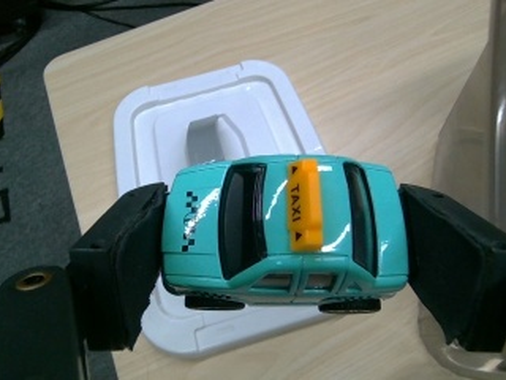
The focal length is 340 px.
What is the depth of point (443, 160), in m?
0.254
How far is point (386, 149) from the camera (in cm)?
29.2
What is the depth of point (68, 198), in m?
1.017
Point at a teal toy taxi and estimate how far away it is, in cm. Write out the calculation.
Pixel: (283, 235)
Edge pixels: (163, 234), (405, 234)
Span in the image = 405 − 163 = 242 px
Actual span ≈ 6.2 cm
Depth = focal length × actual span ÷ span in the image = 340 × 6.2 ÷ 242 = 8.7 cm
